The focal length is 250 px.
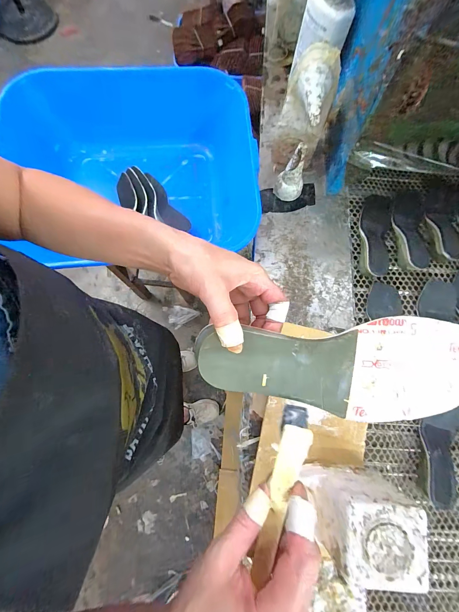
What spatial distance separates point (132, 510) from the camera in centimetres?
112.7

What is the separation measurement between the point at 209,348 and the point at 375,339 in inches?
5.10

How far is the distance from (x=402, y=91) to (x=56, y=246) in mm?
542

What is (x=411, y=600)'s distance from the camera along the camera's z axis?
0.491 meters

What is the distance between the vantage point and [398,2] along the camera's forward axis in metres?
0.402

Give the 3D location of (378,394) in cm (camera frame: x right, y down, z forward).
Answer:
(11.5, 6.8, 19.6)

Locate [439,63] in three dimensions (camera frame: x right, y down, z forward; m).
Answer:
(0.290, -0.336, 0.352)

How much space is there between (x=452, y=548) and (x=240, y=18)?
2.339 metres

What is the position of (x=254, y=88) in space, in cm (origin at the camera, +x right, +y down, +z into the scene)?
(13.3, -115.4, 135.0)

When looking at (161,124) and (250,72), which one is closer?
(161,124)

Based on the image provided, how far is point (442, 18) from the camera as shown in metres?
0.314

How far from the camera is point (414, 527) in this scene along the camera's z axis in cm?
34.6

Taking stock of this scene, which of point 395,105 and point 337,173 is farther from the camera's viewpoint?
point 337,173

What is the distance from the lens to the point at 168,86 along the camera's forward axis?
2.215ft

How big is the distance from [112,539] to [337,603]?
3.346 feet

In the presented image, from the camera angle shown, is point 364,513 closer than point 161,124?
Yes

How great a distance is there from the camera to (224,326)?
18.6 centimetres

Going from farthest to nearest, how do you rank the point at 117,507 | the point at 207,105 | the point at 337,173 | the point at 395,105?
the point at 117,507, the point at 207,105, the point at 337,173, the point at 395,105

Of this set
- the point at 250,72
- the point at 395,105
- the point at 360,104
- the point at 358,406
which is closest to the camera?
the point at 358,406

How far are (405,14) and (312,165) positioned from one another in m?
0.291

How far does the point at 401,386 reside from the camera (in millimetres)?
196

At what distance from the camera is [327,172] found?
0.631 m

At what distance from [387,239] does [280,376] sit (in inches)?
24.43
